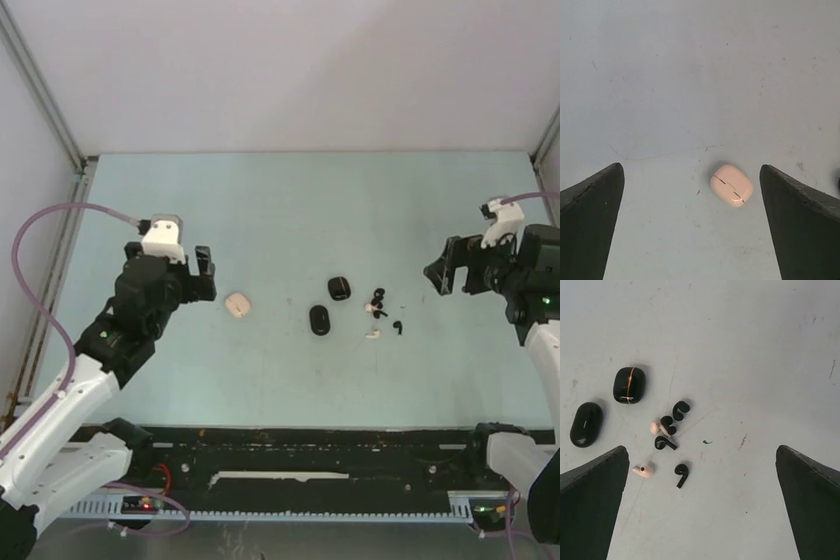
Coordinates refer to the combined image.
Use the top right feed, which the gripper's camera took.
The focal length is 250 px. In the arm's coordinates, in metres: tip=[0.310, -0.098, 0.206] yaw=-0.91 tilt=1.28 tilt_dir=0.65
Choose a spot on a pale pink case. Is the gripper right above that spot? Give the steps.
Pale pink case: pixel (732, 185)
Where the gripper would land: (685, 211)
Error right in the picture ~ 0.060 m
Error up in the picture ~ 0.028 m
Picture right, in the arm's axes = (cos(yaw), sin(yaw)) = (cos(-0.91), sin(-0.91)) = (0.614, -0.790)
Picture up, in the arm's axes = (-sin(yaw), cos(yaw)) = (0.790, 0.614)
Move = error right * picture right + error up * picture up = 0.060 * (0.614, -0.790) + 0.028 * (0.790, 0.614) = (0.059, -0.030) m
New position = tip + move = (0.310, -0.098) + (0.059, -0.030) = (0.369, -0.128) m
Distance to move = sqrt(0.059**2 + (-0.030)**2) = 0.066 m
Lined up (within 0.02 m)? 0.066 >= 0.02, so no
